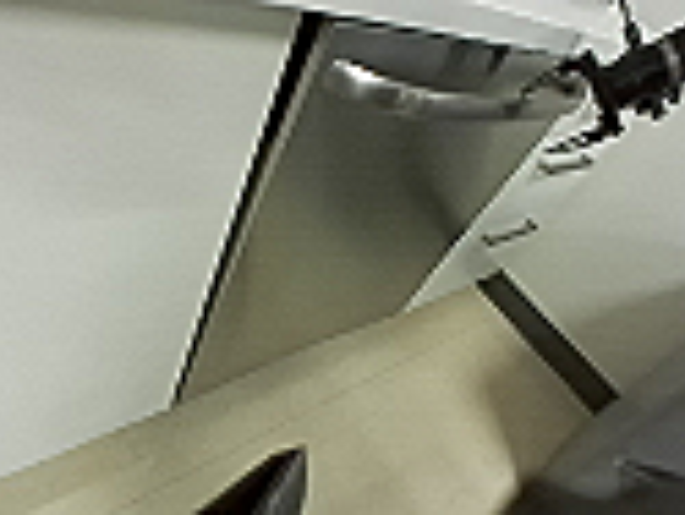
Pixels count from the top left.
Depth comparison between the surface at (x=435, y=358) and the handle at (x=419, y=101): which is farther? the surface at (x=435, y=358)
farther from camera: the surface at (x=243, y=156) or the surface at (x=632, y=320)? the surface at (x=632, y=320)
depth of the surface at (x=52, y=479) 86.5 centimeters
Give me the depth of the surface at (x=210, y=150). 50.2 centimeters
